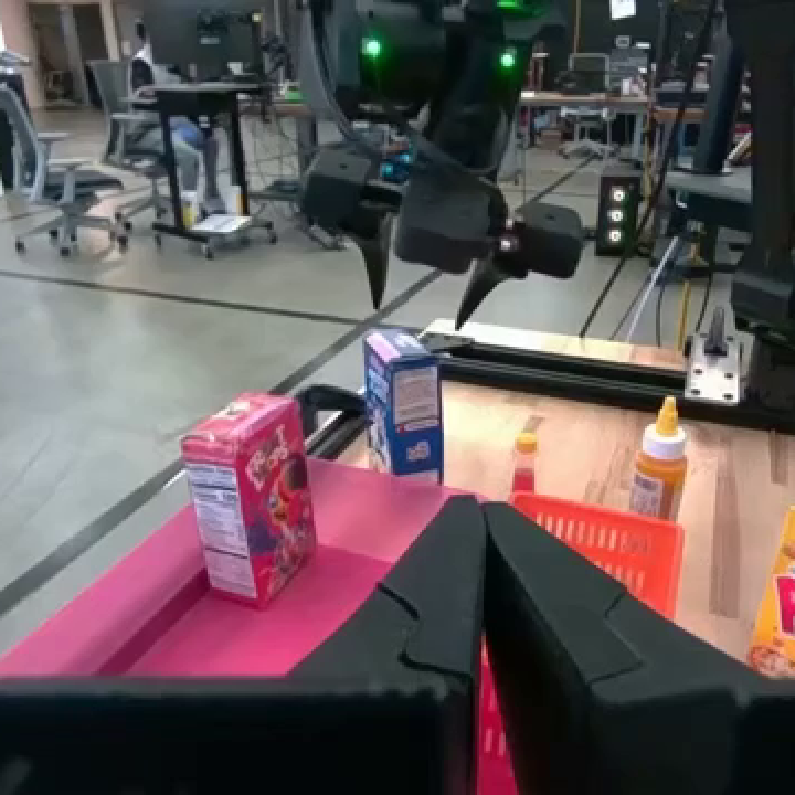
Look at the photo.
The blue carton at (400, 365) is on the left or the right of the end effector?
a. right
b. left
b. left
How far to the left or right of where the gripper is pointing is the red cereal carton at (244, 449)?
a. right by 0.11 m
b. left by 0.11 m
b. left by 0.11 m
Would the hand remain short of the red cereal carton at (244, 449) following a 0.2 m forward move along its axis?
a. No
b. Yes
b. Yes
